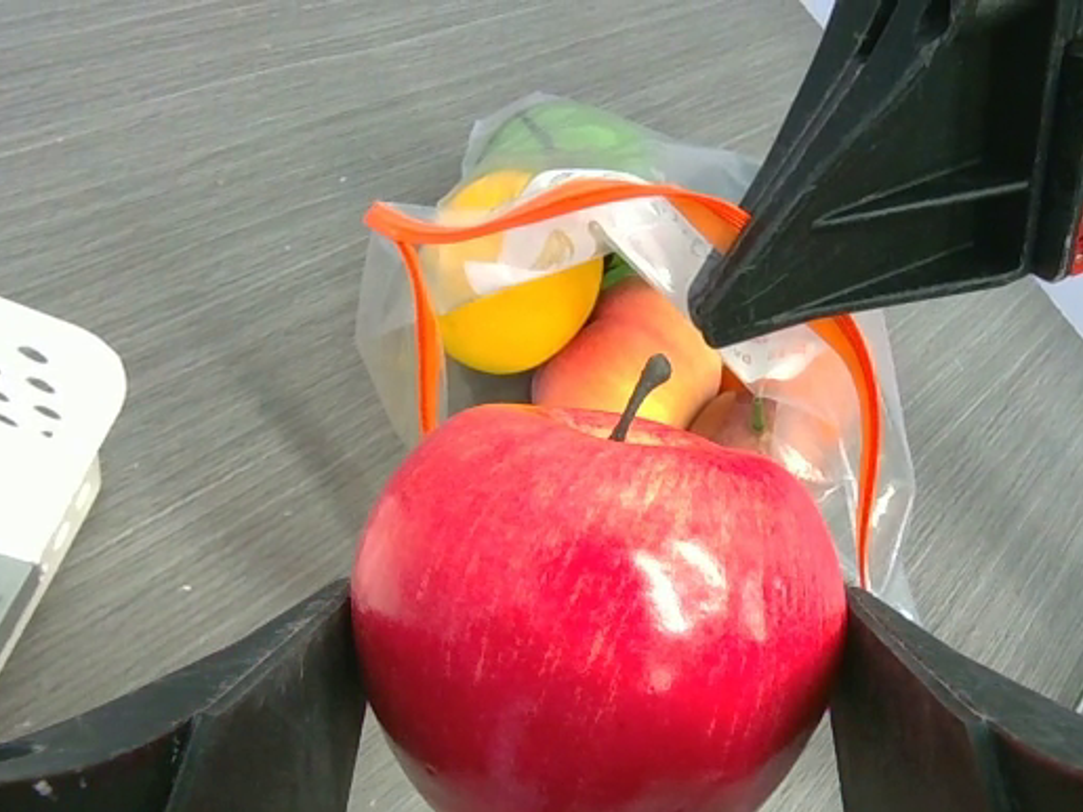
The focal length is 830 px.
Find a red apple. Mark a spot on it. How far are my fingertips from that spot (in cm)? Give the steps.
Where the fingertips would meet: at (591, 602), depth ≈ 14.9 cm
Red apple: at (600, 604), depth ≈ 10.2 cm
Forward = object depth − fingertip depth = 10.2 − 14.9 = -4.7 cm
Right of the fingertips ≈ 0.2 cm
Down from the fingertips ≈ -0.5 cm
Distance = √(forward² + right² + down²) = √((-4.7)² + 0.2² + (-0.5)²) = 4.7 cm
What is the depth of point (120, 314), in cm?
31.4
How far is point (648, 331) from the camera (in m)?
0.325
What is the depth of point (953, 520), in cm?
46.4
